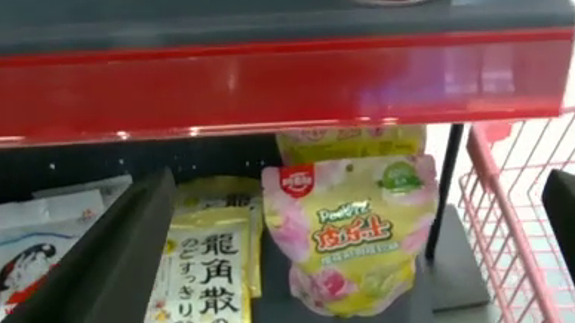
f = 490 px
Out of point <347, 193> and point <383, 34>, the one further from the camera is point <347, 193>.
Of the two, point <0, 49> and point <57, 246>, the one nearest the camera is point <0, 49>.
Point <228, 0> lies at roughly 9.0 inches from the camera.
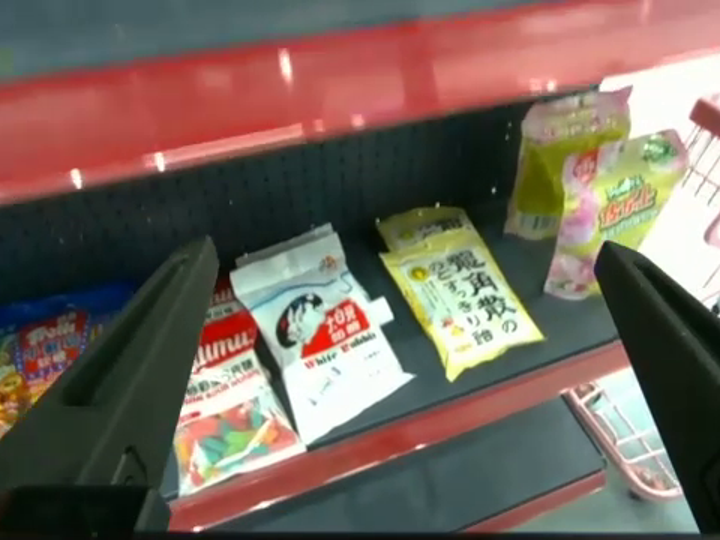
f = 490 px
Out of the snack bags near <321, 338> and point <144, 158>, the one further from the camera is the snack bags near <321, 338>.
Of the two, point <311, 407> and point <689, 464>, the one nearest the camera is point <689, 464>.
Point <288, 119> lies at roughly 8.1 inches from the camera.
